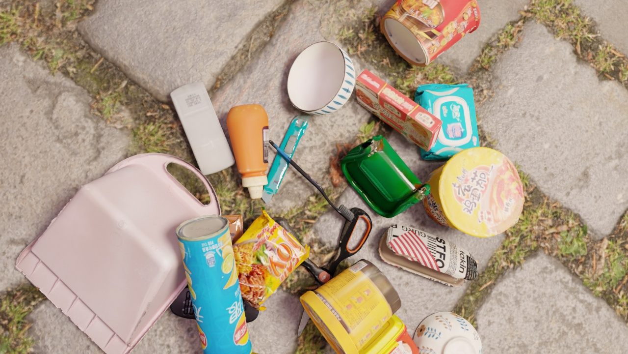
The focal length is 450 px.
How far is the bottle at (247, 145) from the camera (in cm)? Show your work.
Edges: (251, 104), (251, 199)
Real span across the line of sight ≈ 15.1 cm
Span in the image = 199 - 104 = 95 px
Distance = focal length × real span / span in the image = 450 × 15.1 / 95 = 71.5 cm
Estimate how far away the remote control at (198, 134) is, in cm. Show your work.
Edges: (185, 85), (220, 171)
Real span across the line of sight ≈ 15.1 cm
Span in the image = √((220 - 185)² + (171 - 85)²) = 93 px
Distance = focal length × real span / span in the image = 450 × 15.1 / 93 = 73.1 cm
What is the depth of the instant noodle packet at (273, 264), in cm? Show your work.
Edges: (294, 236), (242, 297)
Real span across the line of sight ≈ 12.2 cm
Span in the image = √((294 - 242)² + (297 - 236)²) = 80 px
Distance = focal length × real span / span in the image = 450 × 12.2 / 80 = 68.6 cm
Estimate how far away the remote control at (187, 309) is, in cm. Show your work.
Edges: (174, 299), (256, 317)
Real span across the line of sight ≈ 13.1 cm
Span in the image = √((256 - 174)² + (317 - 299)²) = 84 px
Distance = focal length × real span / span in the image = 450 × 13.1 / 84 = 70.2 cm
